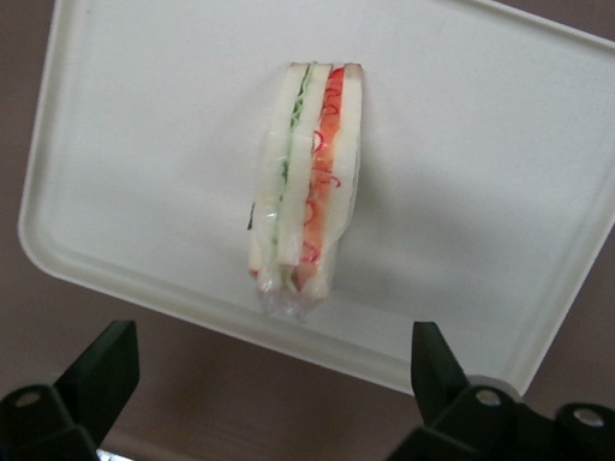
- In the wrist camera, up or down from the end effector centerline, how far is the tray at (490, 161)? Round it. Tell me briefly.
- Offset is 4 centimeters up.
- you need to point at the sandwich at (308, 179) - up or down in your camera picture? Tell me briefly.
- Direction: up.
- What lateral offset separates the tray at (490, 161) from the gripper's fingertips? Round it. Tell me briefly.
- 13 centimeters right, more or less.
- Please report the left/right offset of the sandwich at (308, 179) from the gripper. Round it. Tell me briefly.
- About 1 centimeter right.
- depth of the sandwich at (308, 179)
Round it. Tell me briefly.
- Its depth is about 23 centimeters.
- tcp to the tray at (490, 161) along the approach axis, how far
Round it. Tell me briefly.
- Roughly 14 centimeters.
